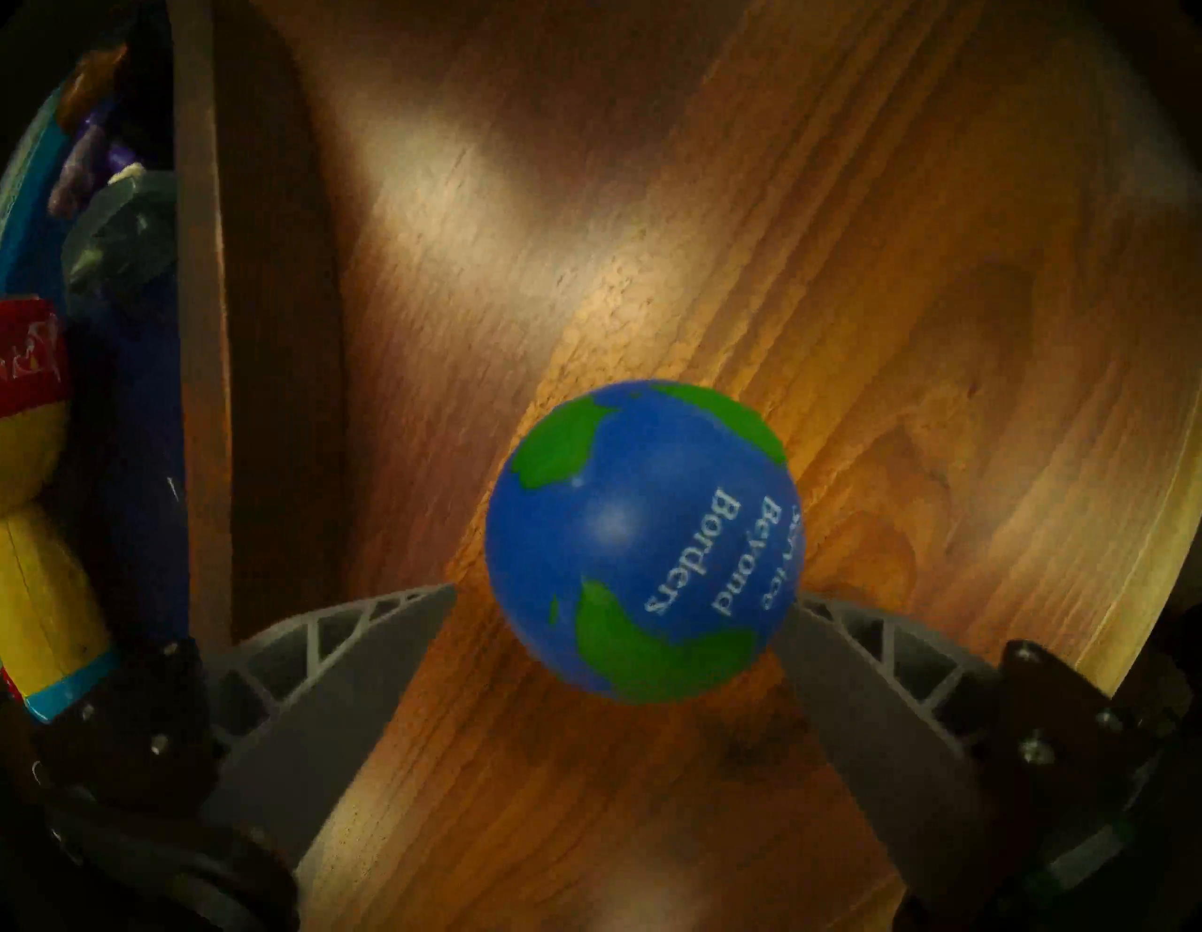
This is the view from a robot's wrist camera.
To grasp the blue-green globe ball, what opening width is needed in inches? About 2.2 in.
